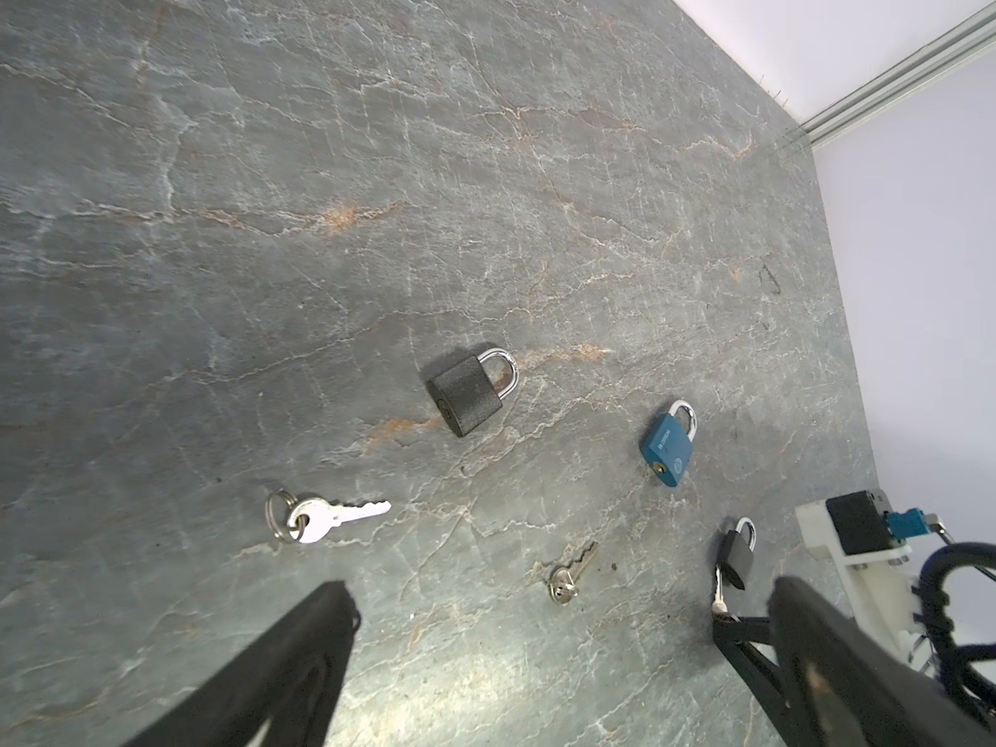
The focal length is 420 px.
The answer for where the larger black padlock located at x=468, y=391 is vertically in the image relative to the small loose key located at x=569, y=576 is up.
Horizontal move in the image needed to bring the larger black padlock located at x=468, y=391 to the blue padlock located at x=667, y=446: right.
Best lateral move for the gripper to clear the small loose key located at x=569, y=576: left.
The vertical direction in the picture that takes the small loose key located at x=569, y=576 to the blue padlock located at x=667, y=446 is up.
